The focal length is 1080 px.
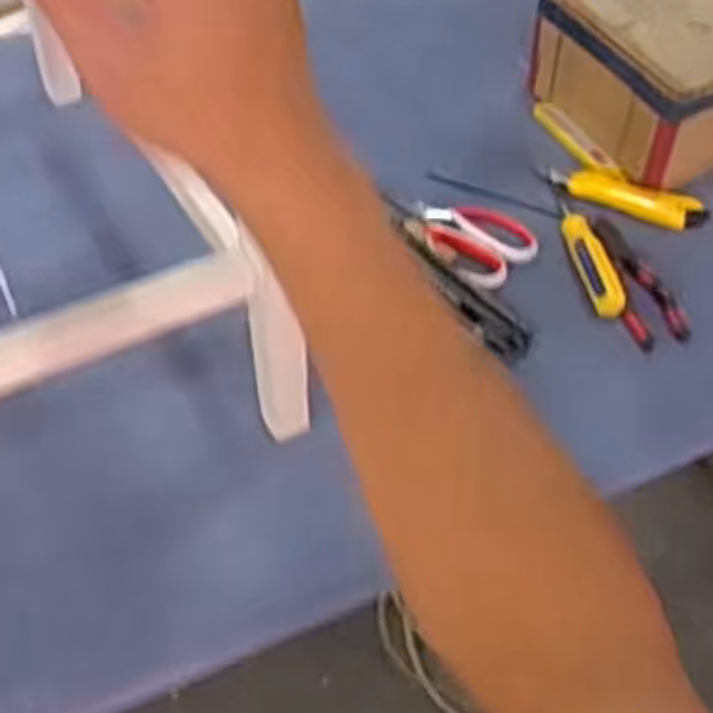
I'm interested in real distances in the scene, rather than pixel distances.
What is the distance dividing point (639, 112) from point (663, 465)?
358 mm

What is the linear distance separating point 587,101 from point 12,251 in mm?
593

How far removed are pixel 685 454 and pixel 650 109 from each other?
344mm

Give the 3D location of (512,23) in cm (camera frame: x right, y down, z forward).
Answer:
(17.8, -37.9, 123.2)

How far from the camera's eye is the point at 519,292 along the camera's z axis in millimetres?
1037

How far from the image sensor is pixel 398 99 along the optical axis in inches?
49.04

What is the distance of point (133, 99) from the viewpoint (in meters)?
0.36

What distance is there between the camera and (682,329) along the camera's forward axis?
3.264ft

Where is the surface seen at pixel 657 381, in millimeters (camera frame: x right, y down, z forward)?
(274, 23, 971)

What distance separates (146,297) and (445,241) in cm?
39.1

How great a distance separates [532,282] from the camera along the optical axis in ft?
3.39

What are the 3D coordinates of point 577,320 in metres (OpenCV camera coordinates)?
(0.206, -0.034, 0.998)

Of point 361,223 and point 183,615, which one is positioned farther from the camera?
point 183,615

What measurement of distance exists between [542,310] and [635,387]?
11.5cm

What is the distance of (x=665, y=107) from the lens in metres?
1.05

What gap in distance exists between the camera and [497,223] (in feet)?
3.50

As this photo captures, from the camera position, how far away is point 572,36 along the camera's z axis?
1.11 m

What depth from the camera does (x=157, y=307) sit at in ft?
2.39

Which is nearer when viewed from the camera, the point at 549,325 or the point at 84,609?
the point at 84,609

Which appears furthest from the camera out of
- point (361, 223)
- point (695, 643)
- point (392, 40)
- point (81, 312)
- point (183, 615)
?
point (695, 643)

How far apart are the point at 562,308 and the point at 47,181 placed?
0.52 meters

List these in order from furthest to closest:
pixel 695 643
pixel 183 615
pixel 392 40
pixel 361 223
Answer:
pixel 695 643 → pixel 392 40 → pixel 183 615 → pixel 361 223

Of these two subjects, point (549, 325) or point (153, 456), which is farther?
point (549, 325)
